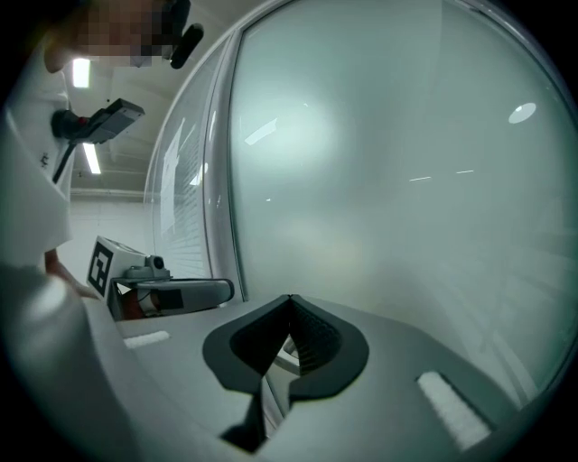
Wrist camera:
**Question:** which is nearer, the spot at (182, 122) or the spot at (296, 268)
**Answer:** The closer one is the spot at (296, 268).

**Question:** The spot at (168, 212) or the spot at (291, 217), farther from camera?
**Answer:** The spot at (168, 212) is more distant.

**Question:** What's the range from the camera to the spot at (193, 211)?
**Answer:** 29.7 centimeters from the camera.

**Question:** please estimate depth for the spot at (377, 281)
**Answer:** It's roughly 14.4 centimeters from the lens.

